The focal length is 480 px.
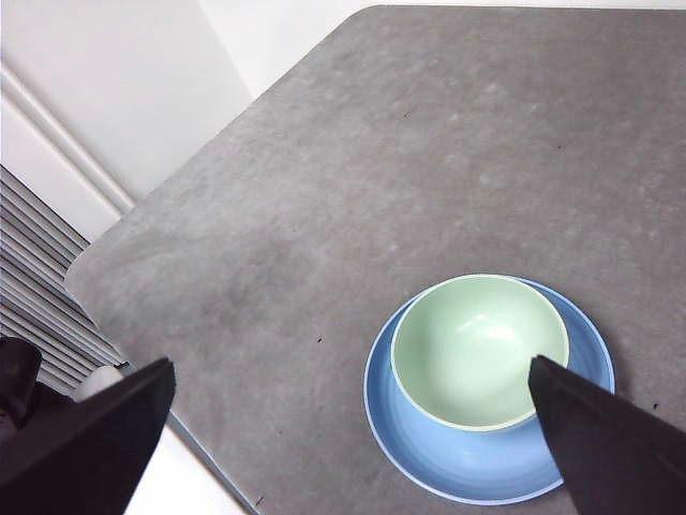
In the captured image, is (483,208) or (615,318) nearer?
(615,318)

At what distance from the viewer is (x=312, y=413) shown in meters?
0.456

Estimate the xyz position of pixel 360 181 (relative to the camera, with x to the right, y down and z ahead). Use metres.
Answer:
(0.012, -0.099, 0.644)

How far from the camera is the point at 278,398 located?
1.570 ft

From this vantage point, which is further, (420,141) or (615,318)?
(420,141)

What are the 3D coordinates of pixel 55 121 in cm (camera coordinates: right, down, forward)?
(-77.3, -35.0, 126.6)

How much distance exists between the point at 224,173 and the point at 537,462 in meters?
0.608

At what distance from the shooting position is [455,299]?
43.3 cm

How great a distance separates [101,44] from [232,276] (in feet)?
3.092

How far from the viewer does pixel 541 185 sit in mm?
532

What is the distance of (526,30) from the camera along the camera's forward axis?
73.0cm

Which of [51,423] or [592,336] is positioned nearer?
[51,423]

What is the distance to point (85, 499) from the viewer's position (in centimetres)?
8.9

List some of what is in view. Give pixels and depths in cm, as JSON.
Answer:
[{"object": "plate", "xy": [482, 467], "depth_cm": 37.4}]

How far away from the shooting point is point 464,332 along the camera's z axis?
44.4cm

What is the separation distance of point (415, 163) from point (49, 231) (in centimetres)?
116.2

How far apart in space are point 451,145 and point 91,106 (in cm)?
107.3

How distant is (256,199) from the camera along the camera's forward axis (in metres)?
0.700
